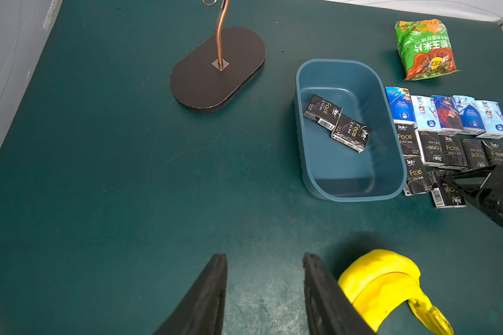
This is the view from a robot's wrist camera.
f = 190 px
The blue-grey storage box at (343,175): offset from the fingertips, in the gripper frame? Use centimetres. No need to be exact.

right 14, down 10, forward 24

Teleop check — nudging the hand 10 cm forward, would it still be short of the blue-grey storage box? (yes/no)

yes

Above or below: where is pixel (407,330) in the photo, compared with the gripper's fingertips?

below

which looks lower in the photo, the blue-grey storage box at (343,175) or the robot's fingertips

the robot's fingertips

